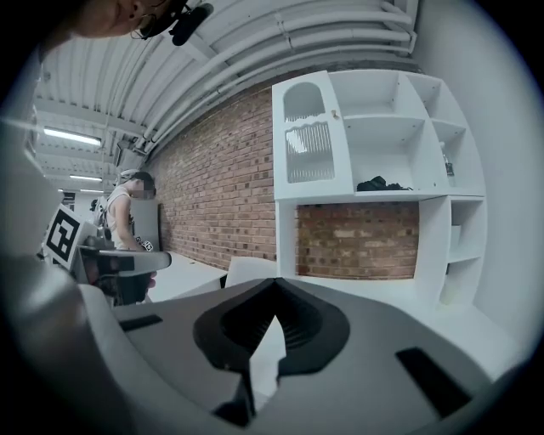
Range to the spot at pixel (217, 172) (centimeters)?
111.0 cm.
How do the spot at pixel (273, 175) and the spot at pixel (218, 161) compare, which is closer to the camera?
The spot at pixel (273, 175).
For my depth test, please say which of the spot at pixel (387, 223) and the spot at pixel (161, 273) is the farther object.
The spot at pixel (161, 273).
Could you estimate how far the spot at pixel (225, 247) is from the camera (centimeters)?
105.8 cm.
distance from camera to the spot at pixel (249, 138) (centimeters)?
96.8 cm.
